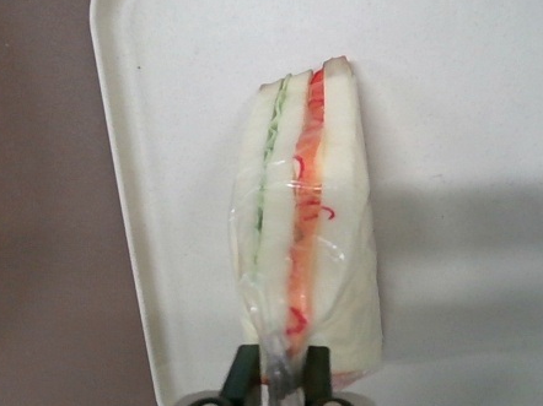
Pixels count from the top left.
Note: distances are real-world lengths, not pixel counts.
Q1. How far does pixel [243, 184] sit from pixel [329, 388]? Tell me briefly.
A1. Somewhere around 8.3 cm.

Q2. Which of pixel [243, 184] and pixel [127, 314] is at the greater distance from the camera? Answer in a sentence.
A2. It would be pixel [127, 314].

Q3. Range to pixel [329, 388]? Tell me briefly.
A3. 12.8 cm from the camera.

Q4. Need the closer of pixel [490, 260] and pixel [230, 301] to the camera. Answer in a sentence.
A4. It looks like pixel [490, 260] is nearer.

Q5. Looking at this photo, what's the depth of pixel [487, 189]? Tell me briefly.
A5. Looks like 21.8 cm.

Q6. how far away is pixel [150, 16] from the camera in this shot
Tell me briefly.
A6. Depth: 24.6 cm.

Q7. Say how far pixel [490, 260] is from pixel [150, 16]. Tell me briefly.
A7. Approximately 20.7 cm.

